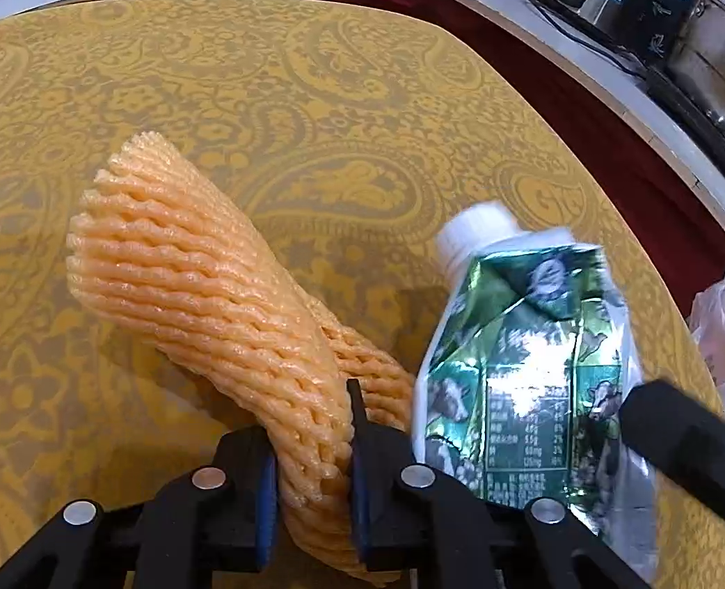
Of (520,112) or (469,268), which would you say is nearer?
(469,268)

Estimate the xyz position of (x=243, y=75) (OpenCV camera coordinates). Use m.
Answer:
(-0.067, -0.128, 0.220)

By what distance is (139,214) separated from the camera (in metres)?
0.080

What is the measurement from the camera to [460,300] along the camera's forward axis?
0.105 m

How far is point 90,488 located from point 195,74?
0.711 feet

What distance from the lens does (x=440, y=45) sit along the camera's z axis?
0.346 m

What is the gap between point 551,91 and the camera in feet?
1.571

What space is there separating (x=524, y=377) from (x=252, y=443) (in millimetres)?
68

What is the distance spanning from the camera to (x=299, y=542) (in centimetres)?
9.1

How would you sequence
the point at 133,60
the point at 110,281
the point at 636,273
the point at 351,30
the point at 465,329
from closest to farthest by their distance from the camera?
1. the point at 110,281
2. the point at 465,329
3. the point at 133,60
4. the point at 636,273
5. the point at 351,30

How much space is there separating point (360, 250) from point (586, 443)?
0.110m

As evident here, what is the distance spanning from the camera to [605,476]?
0.096 meters

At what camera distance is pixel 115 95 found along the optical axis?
0.597 feet

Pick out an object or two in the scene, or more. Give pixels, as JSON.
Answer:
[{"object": "orange foam net", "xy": [207, 305]}]

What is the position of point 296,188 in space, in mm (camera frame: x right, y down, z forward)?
(-28, -46, 179)

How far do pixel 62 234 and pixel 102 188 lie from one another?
7.6cm

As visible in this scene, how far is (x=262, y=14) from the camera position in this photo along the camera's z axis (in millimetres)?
279

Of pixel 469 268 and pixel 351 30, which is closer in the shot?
pixel 469 268
